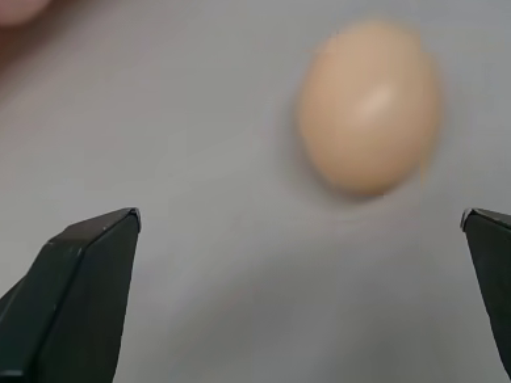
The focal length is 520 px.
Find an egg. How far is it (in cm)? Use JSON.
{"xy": [368, 106], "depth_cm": 13.5}
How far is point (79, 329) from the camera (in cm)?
7.1
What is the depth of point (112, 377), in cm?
8.5
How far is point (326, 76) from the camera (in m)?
0.142
